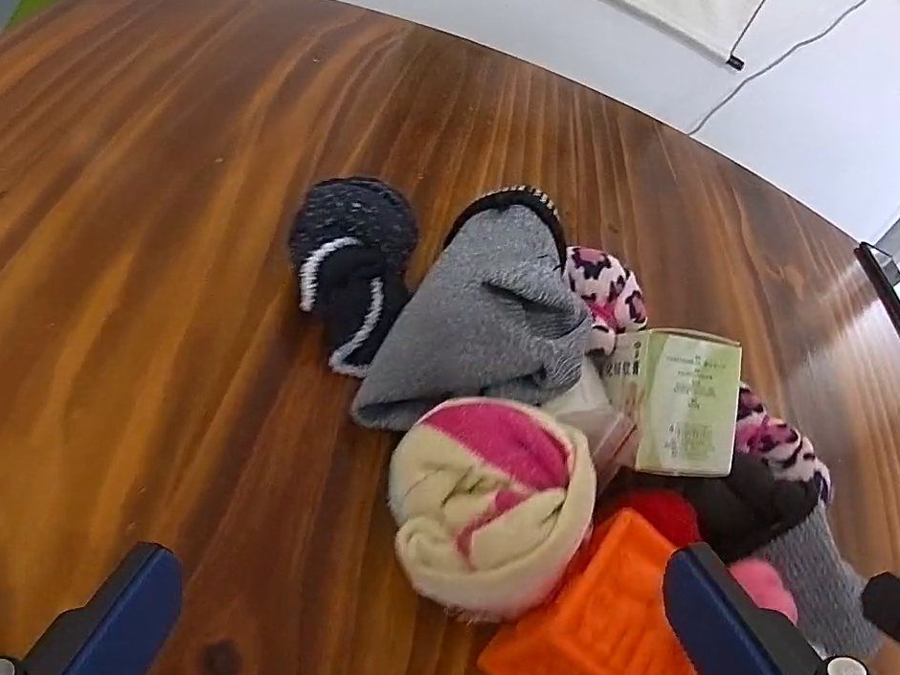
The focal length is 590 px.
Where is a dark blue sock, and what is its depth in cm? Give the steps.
Pixel: (351, 251)
Endpoints: (335, 372), (361, 176)
Size in pixels = sqrt((361 - 335)**2 + (372 - 176)**2) = 198 px
Real size ~ 8.0 cm
Depth = focal length * real size / size in pixels = 590 * 8.0 / 198 = 23.8 cm
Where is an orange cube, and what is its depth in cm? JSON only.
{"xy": [596, 653], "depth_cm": 14.4}
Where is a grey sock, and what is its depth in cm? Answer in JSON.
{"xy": [481, 327], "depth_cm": 18.9}
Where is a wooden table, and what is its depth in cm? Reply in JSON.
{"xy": [78, 280], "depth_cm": 21.9}
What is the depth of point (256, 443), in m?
0.206
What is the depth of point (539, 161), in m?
0.367
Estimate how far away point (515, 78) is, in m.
0.432
